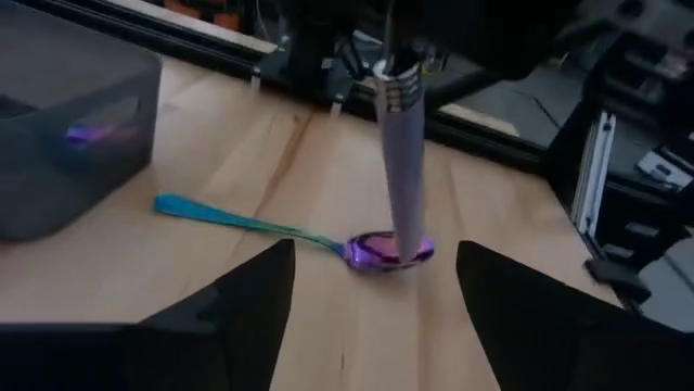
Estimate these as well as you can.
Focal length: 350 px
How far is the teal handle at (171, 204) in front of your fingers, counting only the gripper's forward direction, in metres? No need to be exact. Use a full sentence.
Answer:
The approach-axis offset between the TCP and the teal handle at (171, 204) is 0.13 metres.
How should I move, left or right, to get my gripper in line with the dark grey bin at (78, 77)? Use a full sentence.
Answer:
In the photo, the dark grey bin at (78, 77) is found to the left of the gripper.
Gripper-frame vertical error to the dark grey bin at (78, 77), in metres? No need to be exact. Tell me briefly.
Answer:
It's 0.05 metres up.
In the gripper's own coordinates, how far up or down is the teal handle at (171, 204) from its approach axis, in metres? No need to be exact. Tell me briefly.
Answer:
It's 0.03 metres down.
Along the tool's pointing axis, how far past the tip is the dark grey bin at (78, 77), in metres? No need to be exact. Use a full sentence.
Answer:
For the fingertips to be even with the dark grey bin at (78, 77), the arm must advance 0.20 metres.
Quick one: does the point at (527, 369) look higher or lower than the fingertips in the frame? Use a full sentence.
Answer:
The point at (527, 369) is lower in the frame.
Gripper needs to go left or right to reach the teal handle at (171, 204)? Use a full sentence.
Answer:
With the gripper as reference, the teal handle at (171, 204) sits to the left.
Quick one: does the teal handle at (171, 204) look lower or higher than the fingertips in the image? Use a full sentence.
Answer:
In the image, the teal handle at (171, 204) appears higher than the fingertips.
